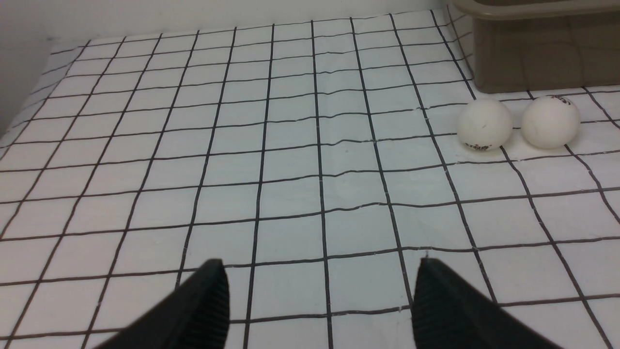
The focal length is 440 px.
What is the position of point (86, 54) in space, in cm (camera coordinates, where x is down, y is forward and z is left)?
(-15.2, 53.3, 27.3)

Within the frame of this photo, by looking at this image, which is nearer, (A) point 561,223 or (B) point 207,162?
(A) point 561,223

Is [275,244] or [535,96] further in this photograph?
[535,96]

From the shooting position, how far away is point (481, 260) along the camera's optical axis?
0.27 metres

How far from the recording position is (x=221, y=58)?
0.50 meters

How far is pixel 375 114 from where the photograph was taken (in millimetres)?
395

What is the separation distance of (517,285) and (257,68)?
1.103 feet

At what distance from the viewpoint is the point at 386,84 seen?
429mm

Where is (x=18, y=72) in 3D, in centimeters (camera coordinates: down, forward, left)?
(-14.5, 59.0, 39.4)

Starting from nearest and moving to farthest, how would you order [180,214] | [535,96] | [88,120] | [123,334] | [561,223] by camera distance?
1. [123,334]
2. [561,223]
3. [180,214]
4. [535,96]
5. [88,120]

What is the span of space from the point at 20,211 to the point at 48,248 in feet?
0.18

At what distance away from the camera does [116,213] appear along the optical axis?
0.33 meters

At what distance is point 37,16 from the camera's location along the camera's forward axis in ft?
1.77

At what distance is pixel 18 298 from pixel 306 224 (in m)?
0.19

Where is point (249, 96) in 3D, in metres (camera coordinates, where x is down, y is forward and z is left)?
(-0.084, 0.436, 0.062)

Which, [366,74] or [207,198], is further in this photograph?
[366,74]

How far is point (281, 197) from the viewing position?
0.33 meters

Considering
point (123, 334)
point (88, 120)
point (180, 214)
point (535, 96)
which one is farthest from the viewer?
point (88, 120)

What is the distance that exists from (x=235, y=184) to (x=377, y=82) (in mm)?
185

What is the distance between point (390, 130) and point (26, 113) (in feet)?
1.20

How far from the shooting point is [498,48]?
0.36 meters

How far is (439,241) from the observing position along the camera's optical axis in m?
0.28

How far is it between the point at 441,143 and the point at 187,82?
272mm
